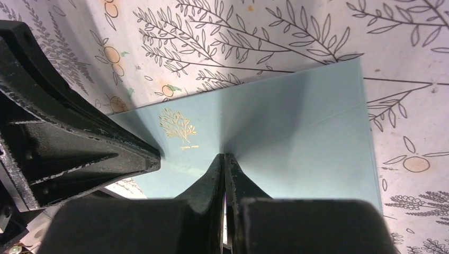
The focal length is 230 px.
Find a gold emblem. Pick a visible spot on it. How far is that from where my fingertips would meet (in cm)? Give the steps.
Where the fingertips would meet: pixel (225, 157), depth ≈ 14.9 cm
Gold emblem: pixel (173, 121), depth ≈ 15.5 cm
Ahead = object depth - fingertip depth = 15.5 - 14.9 = 0.6 cm
Right of the fingertips ≈ -3.5 cm
Down from the fingertips ≈ -2.3 cm
Distance = √(ahead² + right² + down²) = √(0.6² + (-3.5)² + (-2.3)²) = 4.2 cm
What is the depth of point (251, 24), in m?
0.10
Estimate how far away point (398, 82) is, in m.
0.08
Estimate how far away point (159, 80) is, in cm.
13.8
